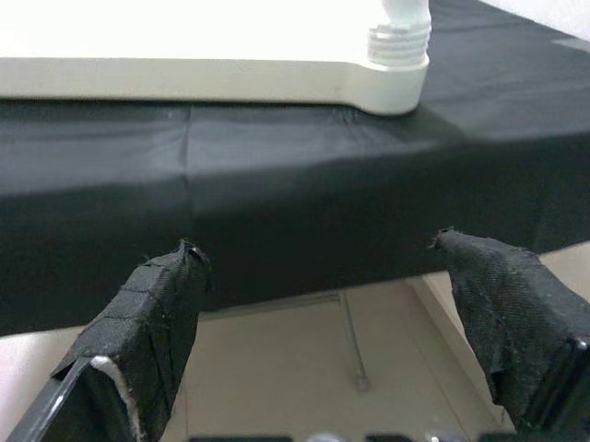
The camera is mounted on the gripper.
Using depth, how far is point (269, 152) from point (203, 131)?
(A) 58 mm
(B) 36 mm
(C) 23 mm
A
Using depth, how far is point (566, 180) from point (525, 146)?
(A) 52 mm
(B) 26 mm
A
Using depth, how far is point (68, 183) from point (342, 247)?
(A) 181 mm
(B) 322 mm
A
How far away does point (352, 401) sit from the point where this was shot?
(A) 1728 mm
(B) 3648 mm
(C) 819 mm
C
